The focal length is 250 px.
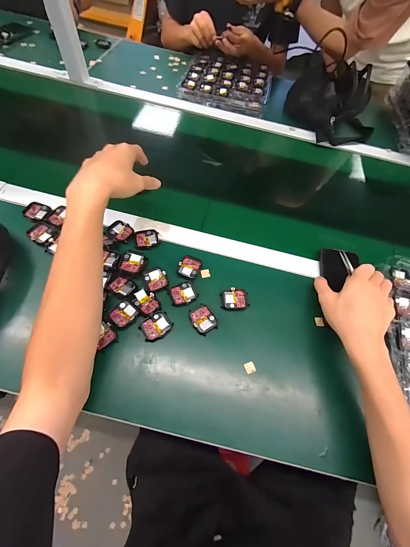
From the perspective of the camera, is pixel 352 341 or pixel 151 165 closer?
pixel 352 341

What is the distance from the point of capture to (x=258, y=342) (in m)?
0.397

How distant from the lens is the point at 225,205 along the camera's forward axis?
0.616m

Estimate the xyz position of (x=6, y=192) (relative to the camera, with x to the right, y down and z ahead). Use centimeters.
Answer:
(-39.2, -16.0, 49.7)

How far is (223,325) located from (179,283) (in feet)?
0.340

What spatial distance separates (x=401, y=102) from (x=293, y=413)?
0.928 metres

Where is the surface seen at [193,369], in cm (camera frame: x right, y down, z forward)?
(-1.7, 14.6, 37.3)

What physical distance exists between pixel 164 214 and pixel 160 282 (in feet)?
0.751

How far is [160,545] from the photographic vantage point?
37.1cm

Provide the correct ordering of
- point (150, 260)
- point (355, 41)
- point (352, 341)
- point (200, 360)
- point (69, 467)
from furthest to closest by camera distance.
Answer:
point (69, 467)
point (355, 41)
point (150, 260)
point (200, 360)
point (352, 341)

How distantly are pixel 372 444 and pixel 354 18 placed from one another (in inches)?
39.77

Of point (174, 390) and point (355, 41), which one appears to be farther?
point (355, 41)

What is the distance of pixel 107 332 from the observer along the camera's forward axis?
37.9 centimetres

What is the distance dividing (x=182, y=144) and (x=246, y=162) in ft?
1.074

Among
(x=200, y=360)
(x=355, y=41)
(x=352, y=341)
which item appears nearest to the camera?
(x=352, y=341)

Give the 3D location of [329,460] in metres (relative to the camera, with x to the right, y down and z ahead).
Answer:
(0.169, 0.254, 0.328)

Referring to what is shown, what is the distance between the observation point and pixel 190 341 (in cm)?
39.5

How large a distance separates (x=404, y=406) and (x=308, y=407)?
0.118 meters

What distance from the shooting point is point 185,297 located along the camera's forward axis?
0.417 metres

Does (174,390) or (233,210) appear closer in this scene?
(174,390)

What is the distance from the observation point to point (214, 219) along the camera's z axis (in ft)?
2.050

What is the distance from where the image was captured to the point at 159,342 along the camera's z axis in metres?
0.385

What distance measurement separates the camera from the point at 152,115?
926 mm
